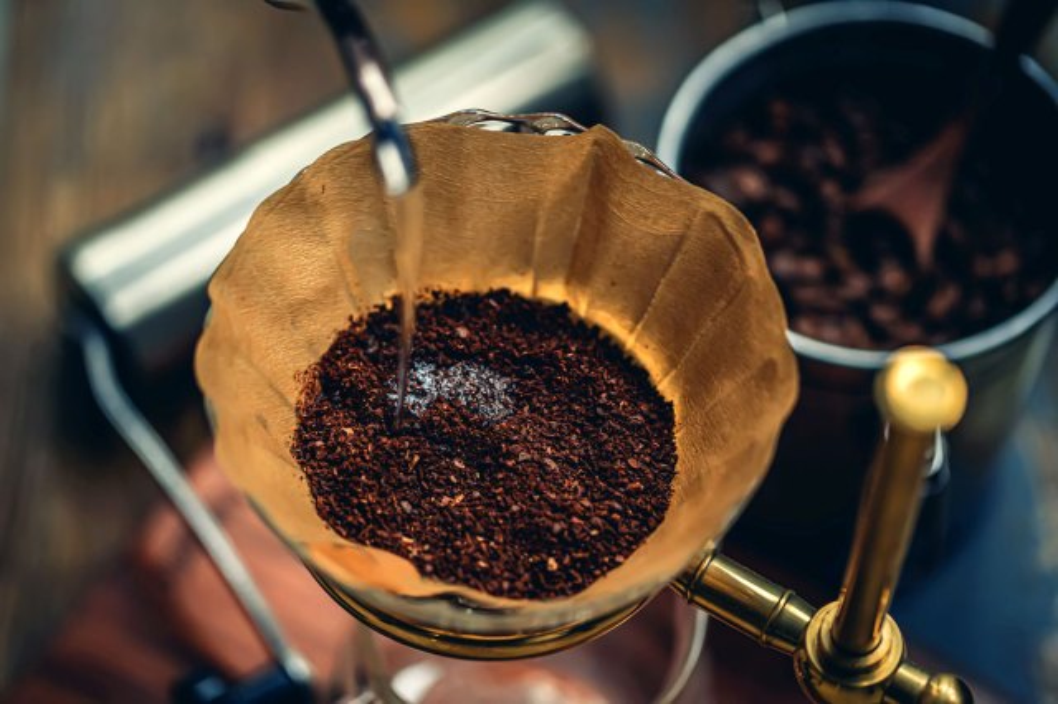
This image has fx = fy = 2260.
> Is the breadth of the paper coffee filter located at x=519, y=248 smaller than 5 cm?
no
> How wide does the brass knob located at x=921, y=392 measure (cm)?
1.5
